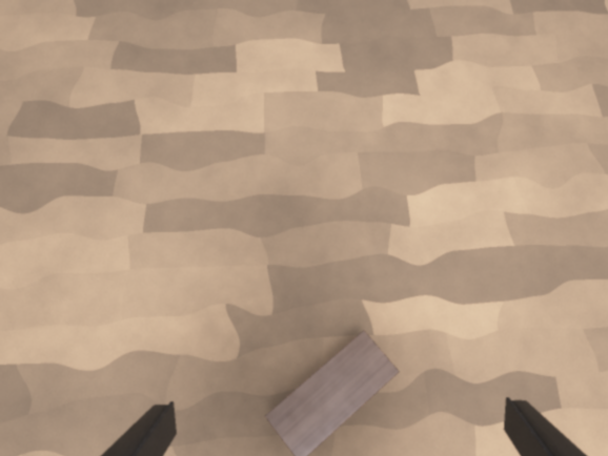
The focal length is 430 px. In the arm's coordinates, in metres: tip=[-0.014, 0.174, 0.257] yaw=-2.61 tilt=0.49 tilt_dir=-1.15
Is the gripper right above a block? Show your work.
Block: at (331, 395)
Where the gripper would land: (325, 394)
Offset right in the picture ≈ 0.004 m
Offset up in the picture ≈ -0.001 m
Picture right, in the arm's axes = (cos(yaw), sin(yaw)) = (cos(-2.61), sin(-2.61)) = (-0.862, -0.507)
Picture up, in the arm's axes = (-sin(yaw), cos(yaw)) = (0.507, -0.862)
Move = offset right × picture right + offset up × picture up = 0.004 × (-0.862, -0.507) + (-0.001) × (0.507, -0.862) = (-0.004, -0.001) m
Target = tip + move = (-0.014, 0.174) + (-0.004, -0.001) = (-0.018, 0.173) m
Distance to move = √((-0.004)² + (-0.001)²) = 0.004 m
Lined up (within 0.02 m)? 0.004 < 0.02, so yes
